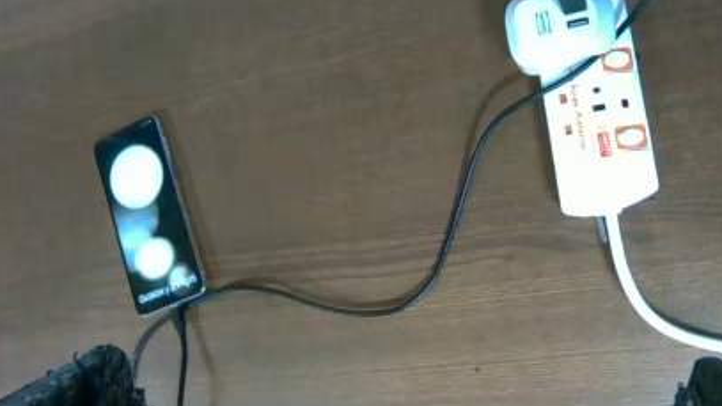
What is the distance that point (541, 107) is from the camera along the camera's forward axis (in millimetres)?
415

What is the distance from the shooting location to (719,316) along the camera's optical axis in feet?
1.217

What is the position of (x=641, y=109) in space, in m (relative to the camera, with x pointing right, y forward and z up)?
(0.190, 0.371, 0.064)

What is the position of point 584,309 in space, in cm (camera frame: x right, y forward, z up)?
(16.0, 40.1, -7.6)

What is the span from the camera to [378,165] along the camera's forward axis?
1.499ft

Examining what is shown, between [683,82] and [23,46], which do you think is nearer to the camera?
[683,82]

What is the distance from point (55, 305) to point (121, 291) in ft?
0.243

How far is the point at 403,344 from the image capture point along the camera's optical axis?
0.446m

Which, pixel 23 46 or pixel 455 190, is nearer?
pixel 455 190

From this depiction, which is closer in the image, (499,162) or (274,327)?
(499,162)

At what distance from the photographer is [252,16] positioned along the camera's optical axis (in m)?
0.502

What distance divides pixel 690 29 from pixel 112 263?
514 millimetres

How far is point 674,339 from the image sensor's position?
380 millimetres

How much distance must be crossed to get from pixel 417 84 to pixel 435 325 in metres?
0.187

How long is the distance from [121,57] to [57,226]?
16.8 centimetres

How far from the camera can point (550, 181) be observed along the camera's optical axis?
0.411 metres

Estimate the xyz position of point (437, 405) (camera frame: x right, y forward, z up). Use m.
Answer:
(0.058, 0.436, -0.151)

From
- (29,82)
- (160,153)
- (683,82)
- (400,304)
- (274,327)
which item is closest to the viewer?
(683,82)

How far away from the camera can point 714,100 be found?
0.375 meters

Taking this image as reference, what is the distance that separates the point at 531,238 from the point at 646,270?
0.082 metres

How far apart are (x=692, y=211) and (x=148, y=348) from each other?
45.3 cm

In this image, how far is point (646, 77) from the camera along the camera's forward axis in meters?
0.390

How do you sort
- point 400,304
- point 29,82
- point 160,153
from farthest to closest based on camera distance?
point 29,82 > point 160,153 > point 400,304
